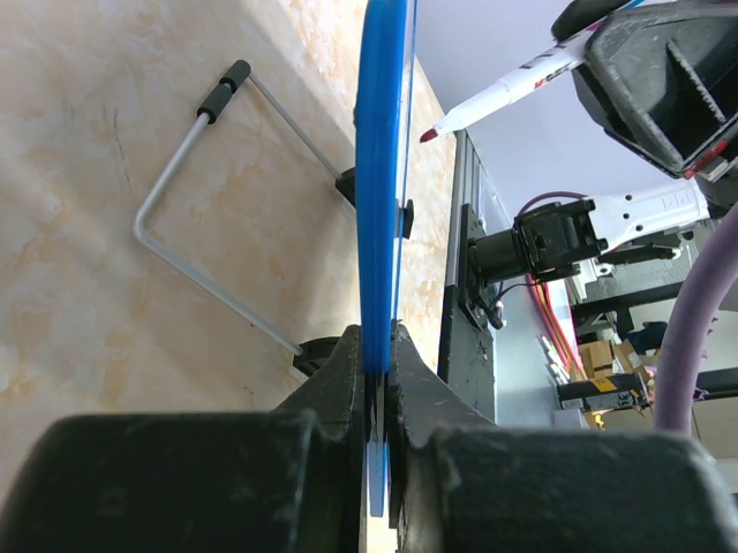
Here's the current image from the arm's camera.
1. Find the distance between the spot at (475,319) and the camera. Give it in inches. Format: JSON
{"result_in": 21.0}
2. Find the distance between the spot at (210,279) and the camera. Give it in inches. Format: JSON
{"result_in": 8.5}
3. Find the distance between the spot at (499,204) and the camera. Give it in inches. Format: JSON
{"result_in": 34.6}
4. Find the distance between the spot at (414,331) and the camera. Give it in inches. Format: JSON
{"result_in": 15.8}
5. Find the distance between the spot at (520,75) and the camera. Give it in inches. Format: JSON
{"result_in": 6.3}
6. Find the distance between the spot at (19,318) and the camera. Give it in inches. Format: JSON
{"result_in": 5.6}
